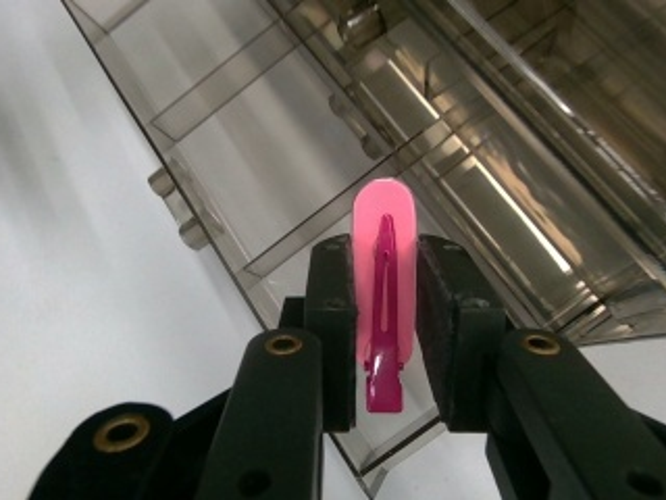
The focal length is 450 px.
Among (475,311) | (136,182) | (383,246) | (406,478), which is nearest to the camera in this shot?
(475,311)

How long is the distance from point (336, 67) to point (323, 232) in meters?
0.09

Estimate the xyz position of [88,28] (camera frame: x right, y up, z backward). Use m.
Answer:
(-0.139, 0.127, -0.261)

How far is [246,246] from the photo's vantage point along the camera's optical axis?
208 millimetres

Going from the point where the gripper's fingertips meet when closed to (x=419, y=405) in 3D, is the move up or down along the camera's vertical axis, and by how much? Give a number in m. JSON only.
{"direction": "down", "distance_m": 0.054}

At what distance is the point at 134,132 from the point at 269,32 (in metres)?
0.09

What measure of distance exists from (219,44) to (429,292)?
21.1 centimetres

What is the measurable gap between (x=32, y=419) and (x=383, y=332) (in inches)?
7.48

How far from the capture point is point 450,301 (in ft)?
0.24

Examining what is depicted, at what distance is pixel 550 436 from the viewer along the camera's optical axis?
53 millimetres

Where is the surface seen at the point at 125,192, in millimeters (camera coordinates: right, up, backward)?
(-102, 28, -226)

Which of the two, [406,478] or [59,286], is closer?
[406,478]

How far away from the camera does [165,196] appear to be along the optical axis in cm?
16.9

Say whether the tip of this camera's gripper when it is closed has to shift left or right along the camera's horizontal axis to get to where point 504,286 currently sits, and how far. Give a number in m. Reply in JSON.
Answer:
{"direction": "right", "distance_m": 0.056}

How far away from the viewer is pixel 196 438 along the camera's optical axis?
65 mm

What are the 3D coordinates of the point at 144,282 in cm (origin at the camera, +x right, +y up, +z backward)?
(-8.7, -1.5, -21.1)

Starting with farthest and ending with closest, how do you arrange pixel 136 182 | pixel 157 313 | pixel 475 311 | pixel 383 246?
1. pixel 136 182
2. pixel 157 313
3. pixel 383 246
4. pixel 475 311

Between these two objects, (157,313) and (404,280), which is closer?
(404,280)

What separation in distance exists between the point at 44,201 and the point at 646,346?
11.00 inches

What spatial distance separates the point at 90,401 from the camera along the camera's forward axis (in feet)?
0.66

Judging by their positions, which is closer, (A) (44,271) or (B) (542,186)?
(B) (542,186)

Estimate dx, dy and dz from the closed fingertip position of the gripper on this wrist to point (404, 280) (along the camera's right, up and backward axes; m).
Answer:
(0.002, 0.000, 0.017)

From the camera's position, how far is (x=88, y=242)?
0.729 feet

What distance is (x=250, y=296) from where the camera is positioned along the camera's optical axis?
20.1cm

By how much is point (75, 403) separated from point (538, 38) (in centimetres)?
26.6

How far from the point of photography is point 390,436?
0.17 meters

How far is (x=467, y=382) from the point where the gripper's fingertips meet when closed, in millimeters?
41
